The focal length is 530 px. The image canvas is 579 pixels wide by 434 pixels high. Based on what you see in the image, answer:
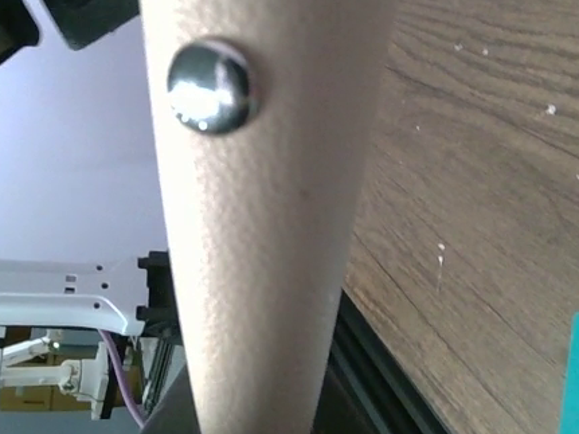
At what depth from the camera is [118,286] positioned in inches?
18.33

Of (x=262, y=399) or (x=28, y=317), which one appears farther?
(x=28, y=317)

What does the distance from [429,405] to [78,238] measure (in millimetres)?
589

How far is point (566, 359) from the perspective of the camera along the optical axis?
0.273 meters

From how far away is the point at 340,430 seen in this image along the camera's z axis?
71 millimetres

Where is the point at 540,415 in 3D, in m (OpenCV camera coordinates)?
(0.127, 0.100, 0.283)

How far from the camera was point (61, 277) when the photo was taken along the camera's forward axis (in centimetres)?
45.1

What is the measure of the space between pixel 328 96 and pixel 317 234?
0.041 ft

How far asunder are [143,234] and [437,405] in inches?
22.55

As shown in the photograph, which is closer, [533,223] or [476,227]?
[533,223]

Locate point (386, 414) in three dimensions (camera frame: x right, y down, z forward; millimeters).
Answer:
(69, 142, 394)

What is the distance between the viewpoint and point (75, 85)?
66.9cm

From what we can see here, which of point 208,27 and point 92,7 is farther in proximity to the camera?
point 92,7

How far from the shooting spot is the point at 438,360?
0.352m

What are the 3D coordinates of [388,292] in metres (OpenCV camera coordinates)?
(0.074, 0.056, 0.406)

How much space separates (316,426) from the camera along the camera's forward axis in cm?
7.4

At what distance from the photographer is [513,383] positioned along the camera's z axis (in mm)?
299

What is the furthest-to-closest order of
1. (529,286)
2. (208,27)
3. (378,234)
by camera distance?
1. (378,234)
2. (529,286)
3. (208,27)

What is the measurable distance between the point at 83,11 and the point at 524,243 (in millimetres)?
256

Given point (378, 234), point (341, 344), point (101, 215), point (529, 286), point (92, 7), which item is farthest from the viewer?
point (101, 215)

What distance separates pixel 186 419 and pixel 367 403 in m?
0.024

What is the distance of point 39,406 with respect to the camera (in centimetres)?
348.9

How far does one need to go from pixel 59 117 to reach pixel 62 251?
21.0 cm
